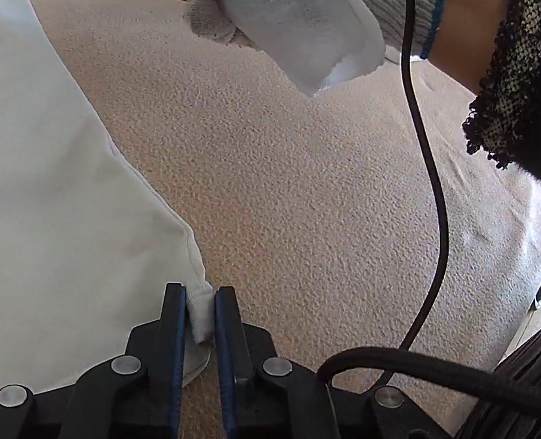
I need the actual distance from the spot at 455,290 to the spot at 258,420, not the on-screen one. They're about 14.8cm apart.
Please report the distance between the lens and the spot at 455,290. 17.6cm.
Is the distance from the camera to the spot at 261,20 greater than the distance to the spot at 258,420? Answer yes or no. Yes
If I'm looking through this camera, how far away is the spot at 69,145? About 14.9cm.
Which has the larger distance to the camera, the spot at 457,105 or the spot at 190,430? That's the spot at 457,105.
how far away is the spot at 432,74 from the camera in this shot Its depth is about 33.4cm.
